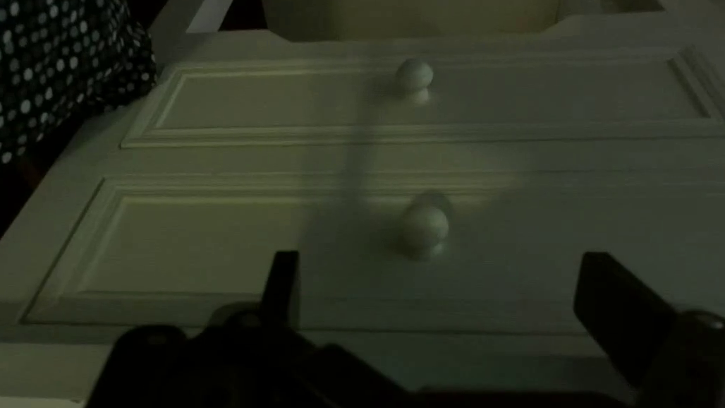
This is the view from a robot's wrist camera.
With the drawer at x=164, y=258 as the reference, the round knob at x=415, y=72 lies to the right in the picture.
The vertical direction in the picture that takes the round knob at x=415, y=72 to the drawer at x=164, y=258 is down.
